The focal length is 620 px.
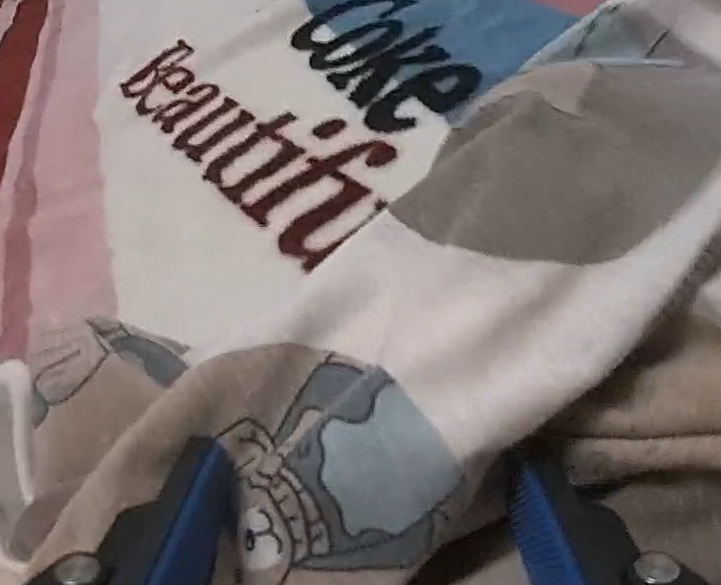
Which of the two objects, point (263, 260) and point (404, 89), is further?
point (404, 89)

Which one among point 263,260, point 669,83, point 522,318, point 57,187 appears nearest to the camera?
point 522,318

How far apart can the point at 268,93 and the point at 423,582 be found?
232 millimetres

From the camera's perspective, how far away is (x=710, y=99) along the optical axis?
4.98 inches

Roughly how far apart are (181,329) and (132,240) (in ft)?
0.208

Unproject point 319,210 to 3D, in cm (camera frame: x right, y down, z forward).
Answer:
(-1.4, -2.8, 21.0)

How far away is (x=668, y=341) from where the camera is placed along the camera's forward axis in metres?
0.109

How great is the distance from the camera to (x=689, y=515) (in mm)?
101

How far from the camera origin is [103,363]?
0.140 meters

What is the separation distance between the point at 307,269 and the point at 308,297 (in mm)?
70

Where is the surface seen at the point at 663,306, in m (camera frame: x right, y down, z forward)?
(0.056, 0.003, 0.105)

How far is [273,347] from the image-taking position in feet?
0.396

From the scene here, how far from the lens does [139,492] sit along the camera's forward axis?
115mm

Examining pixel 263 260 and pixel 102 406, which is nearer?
pixel 102 406

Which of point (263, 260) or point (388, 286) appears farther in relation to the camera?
point (263, 260)

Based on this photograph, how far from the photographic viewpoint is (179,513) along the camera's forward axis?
0.296 feet

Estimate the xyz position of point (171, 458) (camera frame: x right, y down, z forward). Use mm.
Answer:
(-38, 33, 116)

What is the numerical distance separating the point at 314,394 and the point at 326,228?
0.314 ft

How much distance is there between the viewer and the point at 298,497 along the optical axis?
10.8 centimetres

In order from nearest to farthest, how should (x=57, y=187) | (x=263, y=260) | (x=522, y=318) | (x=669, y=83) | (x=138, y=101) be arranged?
(x=522, y=318) → (x=669, y=83) → (x=263, y=260) → (x=57, y=187) → (x=138, y=101)

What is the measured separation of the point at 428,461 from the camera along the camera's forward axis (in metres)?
0.104

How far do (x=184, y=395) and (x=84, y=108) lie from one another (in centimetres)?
30.7
